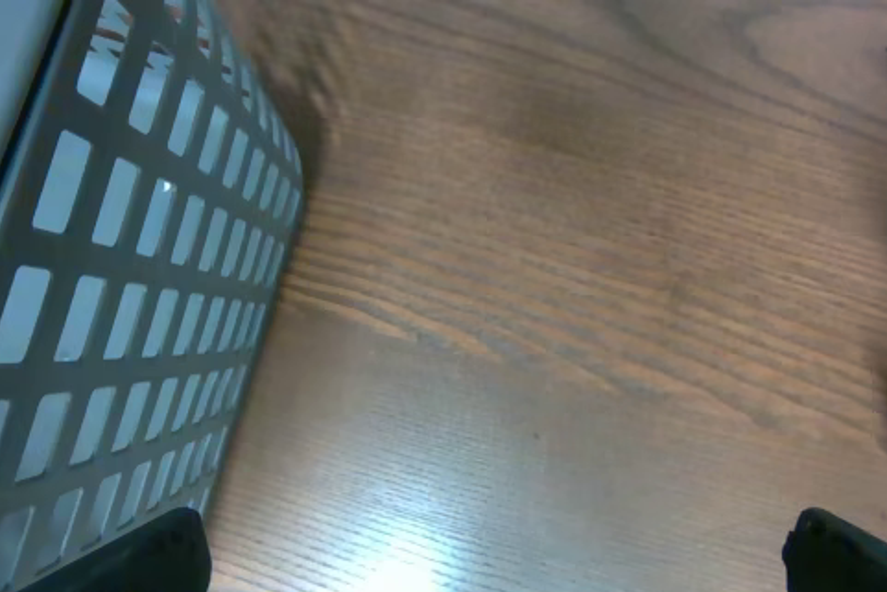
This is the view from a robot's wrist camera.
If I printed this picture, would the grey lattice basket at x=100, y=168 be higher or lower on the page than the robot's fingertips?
The grey lattice basket at x=100, y=168 is higher in the picture.

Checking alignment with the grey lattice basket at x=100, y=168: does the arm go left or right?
Left, I think.

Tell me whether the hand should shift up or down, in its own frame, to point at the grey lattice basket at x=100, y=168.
It's up.

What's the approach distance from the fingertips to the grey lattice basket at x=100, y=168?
The grey lattice basket at x=100, y=168 is 103 mm ahead.

